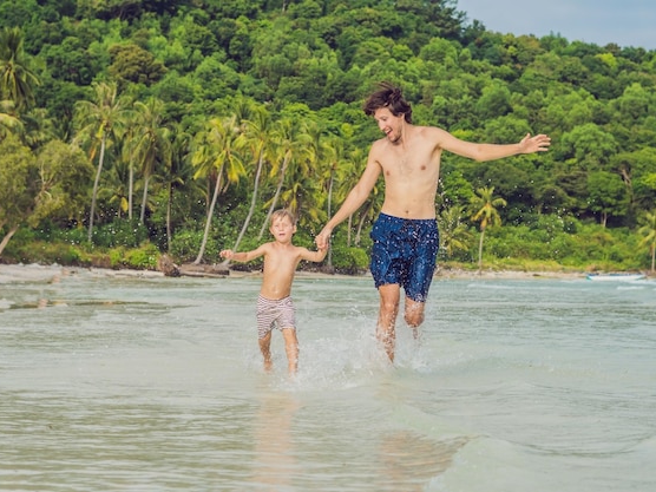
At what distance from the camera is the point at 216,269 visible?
53219mm

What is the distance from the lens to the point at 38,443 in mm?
5680

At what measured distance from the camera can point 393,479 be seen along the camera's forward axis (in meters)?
4.95

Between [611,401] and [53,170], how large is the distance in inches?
1365

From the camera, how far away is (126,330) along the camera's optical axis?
1385 centimetres

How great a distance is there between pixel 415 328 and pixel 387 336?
1.03 feet

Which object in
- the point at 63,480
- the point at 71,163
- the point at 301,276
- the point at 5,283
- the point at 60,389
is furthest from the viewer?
the point at 301,276

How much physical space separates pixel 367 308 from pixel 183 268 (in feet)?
98.2

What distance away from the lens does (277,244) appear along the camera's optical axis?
29.2 feet

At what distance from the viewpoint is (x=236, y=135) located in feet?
190

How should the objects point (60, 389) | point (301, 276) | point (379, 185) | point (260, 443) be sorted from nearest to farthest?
1. point (260, 443)
2. point (60, 389)
3. point (301, 276)
4. point (379, 185)

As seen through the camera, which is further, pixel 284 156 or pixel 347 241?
pixel 347 241

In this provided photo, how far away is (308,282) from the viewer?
159 ft

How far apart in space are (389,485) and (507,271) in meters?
71.4

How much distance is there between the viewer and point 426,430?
6.27 meters

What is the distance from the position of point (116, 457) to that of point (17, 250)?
4280cm

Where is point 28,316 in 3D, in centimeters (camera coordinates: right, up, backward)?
(-420, -99, -1590)

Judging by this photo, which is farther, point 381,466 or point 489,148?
point 489,148

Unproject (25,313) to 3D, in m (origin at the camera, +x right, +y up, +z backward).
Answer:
(-4.47, -0.99, -16.73)

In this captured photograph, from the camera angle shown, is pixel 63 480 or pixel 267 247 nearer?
pixel 63 480

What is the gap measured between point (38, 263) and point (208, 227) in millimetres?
12580

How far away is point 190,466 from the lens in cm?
520

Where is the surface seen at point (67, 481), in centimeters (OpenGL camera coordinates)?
(-110, -100, -479)
